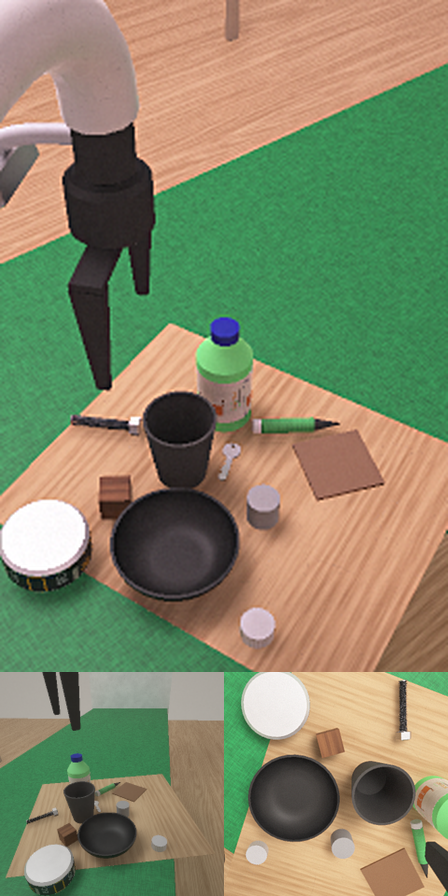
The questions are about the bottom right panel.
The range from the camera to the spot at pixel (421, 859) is 43.4 cm.
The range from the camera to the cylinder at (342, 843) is 40.0 cm.
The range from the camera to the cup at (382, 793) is 40.5 cm.
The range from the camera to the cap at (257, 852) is 40.9 cm.
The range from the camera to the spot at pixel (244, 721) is 37.8 cm.
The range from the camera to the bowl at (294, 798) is 40.6 cm.
